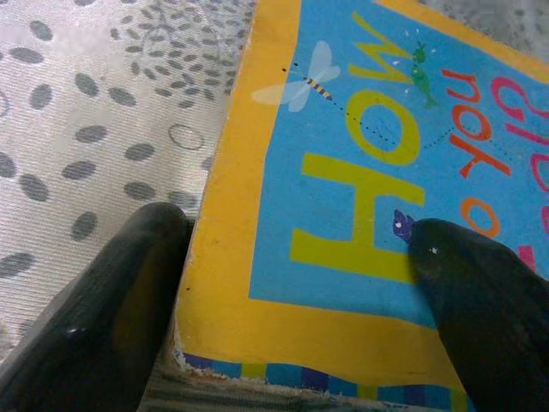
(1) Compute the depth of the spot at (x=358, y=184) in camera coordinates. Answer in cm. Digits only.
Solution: 10.7
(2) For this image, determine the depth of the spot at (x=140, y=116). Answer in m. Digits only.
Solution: 0.115
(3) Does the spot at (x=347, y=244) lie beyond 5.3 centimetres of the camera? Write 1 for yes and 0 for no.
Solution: 1
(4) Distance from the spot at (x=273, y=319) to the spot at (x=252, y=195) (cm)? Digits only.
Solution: 3.2
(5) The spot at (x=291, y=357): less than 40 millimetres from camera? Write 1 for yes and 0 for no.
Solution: 0
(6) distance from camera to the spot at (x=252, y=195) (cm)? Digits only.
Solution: 9.3
